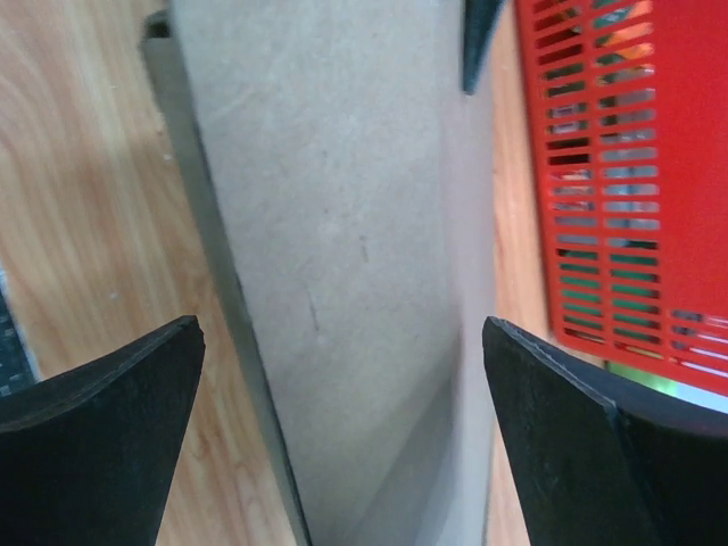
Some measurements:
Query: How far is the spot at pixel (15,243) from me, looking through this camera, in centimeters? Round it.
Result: 19 centimeters
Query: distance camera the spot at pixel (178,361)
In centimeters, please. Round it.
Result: 12 centimeters
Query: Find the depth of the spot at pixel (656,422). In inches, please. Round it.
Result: 3 inches
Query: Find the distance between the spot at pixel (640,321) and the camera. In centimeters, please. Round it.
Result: 45 centimeters
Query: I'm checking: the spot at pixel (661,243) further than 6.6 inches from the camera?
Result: Yes
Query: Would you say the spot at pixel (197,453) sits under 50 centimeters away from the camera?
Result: Yes
